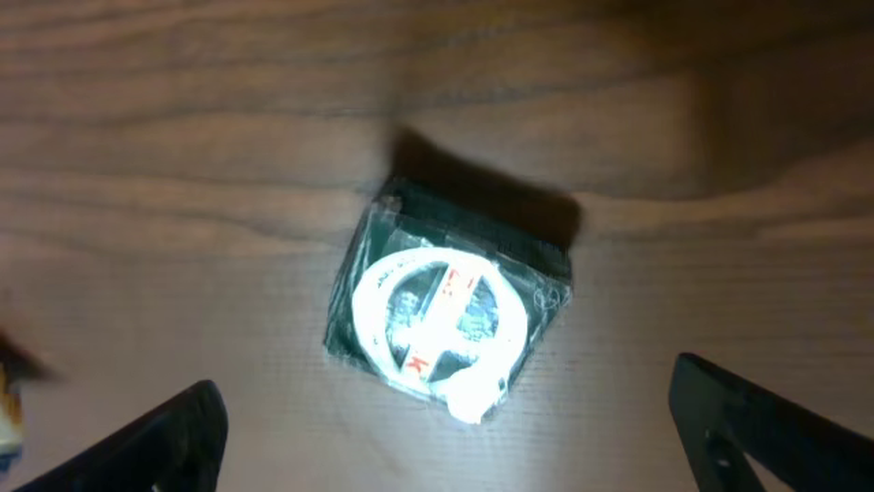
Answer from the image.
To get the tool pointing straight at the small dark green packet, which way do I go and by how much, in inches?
right 0.2 in, up 0.1 in

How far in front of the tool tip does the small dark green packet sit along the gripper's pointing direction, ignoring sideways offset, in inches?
around 1.7 in

